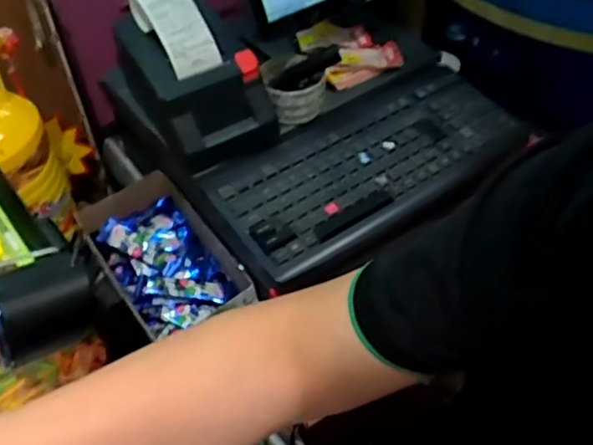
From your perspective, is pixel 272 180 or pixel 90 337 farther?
pixel 272 180

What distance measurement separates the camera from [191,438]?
0.361 m

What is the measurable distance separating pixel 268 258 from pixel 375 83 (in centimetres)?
30.3

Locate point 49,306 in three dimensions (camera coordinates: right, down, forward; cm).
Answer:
(-18.9, 6.4, 47.3)

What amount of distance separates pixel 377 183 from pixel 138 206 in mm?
314

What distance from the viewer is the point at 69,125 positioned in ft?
2.800

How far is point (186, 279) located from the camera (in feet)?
2.432

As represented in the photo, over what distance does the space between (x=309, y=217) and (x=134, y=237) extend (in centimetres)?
23.7

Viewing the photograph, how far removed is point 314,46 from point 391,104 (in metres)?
0.128

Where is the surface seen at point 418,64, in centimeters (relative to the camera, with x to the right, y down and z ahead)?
(16.3, -21.0, 82.3)

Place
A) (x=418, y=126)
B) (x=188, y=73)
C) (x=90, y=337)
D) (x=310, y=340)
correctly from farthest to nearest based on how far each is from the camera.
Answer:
1. (x=418, y=126)
2. (x=188, y=73)
3. (x=90, y=337)
4. (x=310, y=340)

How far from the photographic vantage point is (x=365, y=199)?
69.5 centimetres

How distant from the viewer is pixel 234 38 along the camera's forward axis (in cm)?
87.3

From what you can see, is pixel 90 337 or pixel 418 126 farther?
pixel 418 126

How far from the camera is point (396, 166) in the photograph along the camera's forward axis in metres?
0.726

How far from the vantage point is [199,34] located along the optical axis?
0.691 m

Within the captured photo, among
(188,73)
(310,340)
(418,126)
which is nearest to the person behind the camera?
(310,340)

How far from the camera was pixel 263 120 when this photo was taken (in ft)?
2.348

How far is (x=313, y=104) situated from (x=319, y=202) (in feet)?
0.430

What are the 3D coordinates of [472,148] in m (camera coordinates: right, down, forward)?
(0.212, -0.089, 0.746)

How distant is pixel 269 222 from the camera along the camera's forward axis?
67.1 centimetres

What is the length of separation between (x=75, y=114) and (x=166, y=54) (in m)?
0.214

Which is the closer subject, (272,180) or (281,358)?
(281,358)
